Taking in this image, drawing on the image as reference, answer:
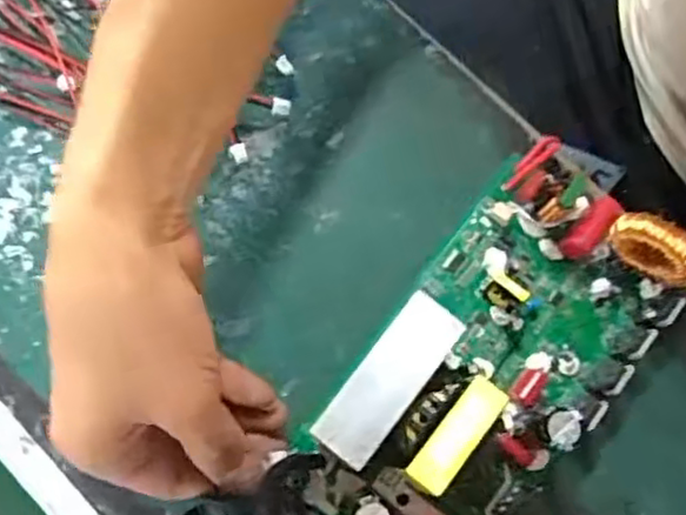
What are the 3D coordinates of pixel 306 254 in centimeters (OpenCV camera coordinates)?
(-1.8, -0.1, 34.2)

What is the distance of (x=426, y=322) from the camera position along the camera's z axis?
0.281 m

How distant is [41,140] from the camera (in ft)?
1.124

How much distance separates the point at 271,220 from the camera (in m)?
0.343

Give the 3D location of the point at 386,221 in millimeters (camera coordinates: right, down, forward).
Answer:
(20, -17, 351)

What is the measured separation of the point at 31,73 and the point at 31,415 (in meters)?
0.164

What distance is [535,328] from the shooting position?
338 mm

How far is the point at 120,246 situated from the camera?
0.223 m

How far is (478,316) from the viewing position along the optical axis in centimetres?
33.7

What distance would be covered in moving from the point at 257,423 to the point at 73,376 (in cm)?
9.2

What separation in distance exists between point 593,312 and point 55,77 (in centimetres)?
27.9

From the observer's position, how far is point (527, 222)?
1.135ft

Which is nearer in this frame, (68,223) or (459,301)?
(68,223)

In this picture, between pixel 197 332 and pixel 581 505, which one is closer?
pixel 197 332

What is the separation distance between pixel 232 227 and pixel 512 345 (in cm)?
13.9

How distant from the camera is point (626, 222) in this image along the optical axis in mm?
326

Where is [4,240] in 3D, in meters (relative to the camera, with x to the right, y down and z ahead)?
(-0.159, -0.008, 0.330)

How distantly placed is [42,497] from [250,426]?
9.8 centimetres

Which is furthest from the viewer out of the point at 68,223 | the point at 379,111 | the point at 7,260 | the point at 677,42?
the point at 677,42

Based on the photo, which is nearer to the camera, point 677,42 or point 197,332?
point 197,332

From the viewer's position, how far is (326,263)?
1.124ft

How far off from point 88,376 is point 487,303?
18.6 centimetres

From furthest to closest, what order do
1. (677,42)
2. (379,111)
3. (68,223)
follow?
(677,42)
(379,111)
(68,223)
